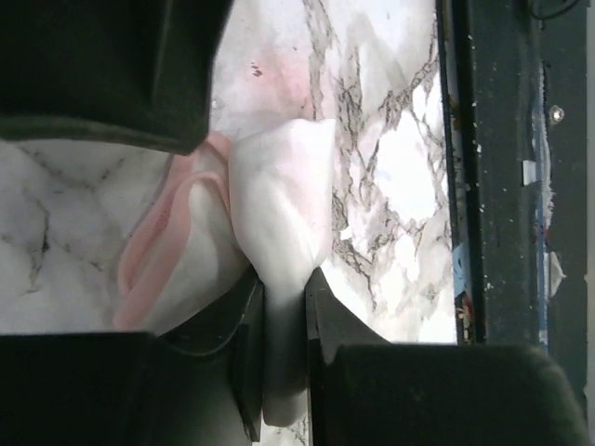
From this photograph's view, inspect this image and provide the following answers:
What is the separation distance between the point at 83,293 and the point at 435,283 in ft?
0.57

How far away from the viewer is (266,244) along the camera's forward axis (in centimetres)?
11.8

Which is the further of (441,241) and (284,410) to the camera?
(441,241)

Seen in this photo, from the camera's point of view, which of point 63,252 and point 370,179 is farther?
point 370,179

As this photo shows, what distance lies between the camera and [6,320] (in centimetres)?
11.4

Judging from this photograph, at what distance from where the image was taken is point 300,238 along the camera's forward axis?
12.0 cm

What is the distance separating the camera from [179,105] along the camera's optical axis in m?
0.09

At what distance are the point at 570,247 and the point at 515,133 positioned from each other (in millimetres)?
109

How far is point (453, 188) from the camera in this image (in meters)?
0.21

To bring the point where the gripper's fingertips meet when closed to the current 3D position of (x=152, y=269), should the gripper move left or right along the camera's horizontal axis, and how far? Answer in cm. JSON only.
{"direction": "left", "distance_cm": 4.6}

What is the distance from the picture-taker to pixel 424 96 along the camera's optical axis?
19.0 cm

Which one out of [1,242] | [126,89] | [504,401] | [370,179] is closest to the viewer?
[504,401]

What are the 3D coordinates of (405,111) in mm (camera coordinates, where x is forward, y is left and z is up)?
(185, -54, 59)

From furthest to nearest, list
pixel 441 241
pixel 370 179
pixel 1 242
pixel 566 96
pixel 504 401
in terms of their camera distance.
pixel 566 96, pixel 441 241, pixel 370 179, pixel 1 242, pixel 504 401

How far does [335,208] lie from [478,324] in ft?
0.48

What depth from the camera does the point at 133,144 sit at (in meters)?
0.08

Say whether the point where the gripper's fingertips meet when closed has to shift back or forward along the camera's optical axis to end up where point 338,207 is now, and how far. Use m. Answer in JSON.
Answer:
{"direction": "forward", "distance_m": 0.022}

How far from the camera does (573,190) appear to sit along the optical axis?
0.27 metres

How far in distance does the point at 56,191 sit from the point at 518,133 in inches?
9.96

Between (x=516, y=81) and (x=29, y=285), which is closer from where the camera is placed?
(x=29, y=285)

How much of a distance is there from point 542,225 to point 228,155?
0.23 m

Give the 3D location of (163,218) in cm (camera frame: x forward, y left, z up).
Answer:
(13.0, 4.9, 0.3)

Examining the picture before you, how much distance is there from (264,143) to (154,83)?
0.05 meters

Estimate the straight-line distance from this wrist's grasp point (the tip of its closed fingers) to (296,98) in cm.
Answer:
7.4

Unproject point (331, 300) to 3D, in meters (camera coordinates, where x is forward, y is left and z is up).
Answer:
(0.100, -0.009, -0.020)

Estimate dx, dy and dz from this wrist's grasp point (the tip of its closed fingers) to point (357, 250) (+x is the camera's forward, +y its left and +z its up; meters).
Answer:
(0.030, -0.035, 0.007)

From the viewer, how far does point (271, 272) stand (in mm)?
119
